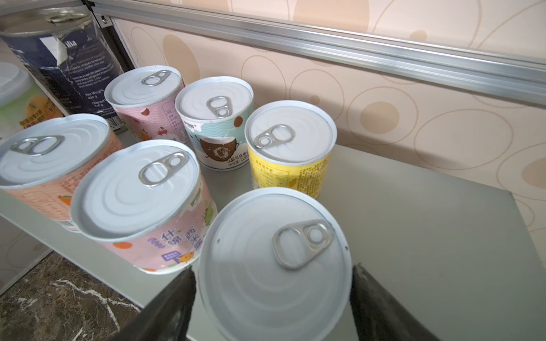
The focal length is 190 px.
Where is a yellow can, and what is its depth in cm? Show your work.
Position in the image: (289, 165)
Edge pixels: (247, 140), (330, 153)
Size in pixels = √((330 - 247)² + (153 - 140)²) = 84 px
Real size ≈ 6.5 cm
Depth = focal length × real size / size in pixels = 190 × 6.5 / 84 = 14.7 cm
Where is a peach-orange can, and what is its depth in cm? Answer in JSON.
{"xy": [50, 165], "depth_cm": 13.0}
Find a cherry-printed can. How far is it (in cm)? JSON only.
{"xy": [148, 108], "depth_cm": 18.3}
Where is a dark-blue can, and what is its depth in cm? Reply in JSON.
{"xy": [67, 59], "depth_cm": 17.9}
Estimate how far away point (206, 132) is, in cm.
17.1
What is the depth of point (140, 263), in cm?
12.9
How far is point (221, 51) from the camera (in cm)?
37.9
